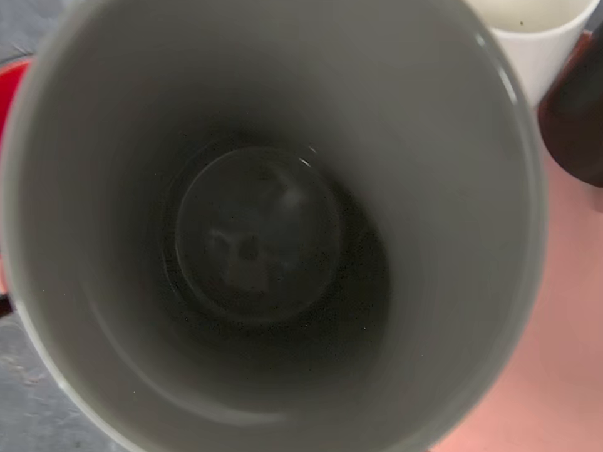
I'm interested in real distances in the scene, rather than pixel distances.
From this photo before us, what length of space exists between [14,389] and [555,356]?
30.1cm

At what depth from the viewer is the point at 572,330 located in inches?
9.27

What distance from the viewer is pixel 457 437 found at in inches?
8.80

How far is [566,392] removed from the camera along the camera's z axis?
0.227 meters

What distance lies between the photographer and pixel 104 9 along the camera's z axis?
0.063 metres

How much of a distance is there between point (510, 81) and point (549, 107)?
0.744 ft

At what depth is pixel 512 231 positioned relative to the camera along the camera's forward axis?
2.78 inches

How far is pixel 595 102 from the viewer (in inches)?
8.70

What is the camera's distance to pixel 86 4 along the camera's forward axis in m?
0.061

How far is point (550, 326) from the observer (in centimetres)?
23.7

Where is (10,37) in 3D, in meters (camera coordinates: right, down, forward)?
(-0.214, -0.130, 0.307)

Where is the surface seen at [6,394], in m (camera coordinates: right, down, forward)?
(-0.168, 0.090, 0.239)

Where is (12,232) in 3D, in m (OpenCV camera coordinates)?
(-0.039, 0.001, 0.056)

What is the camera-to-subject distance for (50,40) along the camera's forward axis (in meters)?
0.059

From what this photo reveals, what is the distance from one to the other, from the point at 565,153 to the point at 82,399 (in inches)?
10.97

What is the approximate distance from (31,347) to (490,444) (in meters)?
0.260
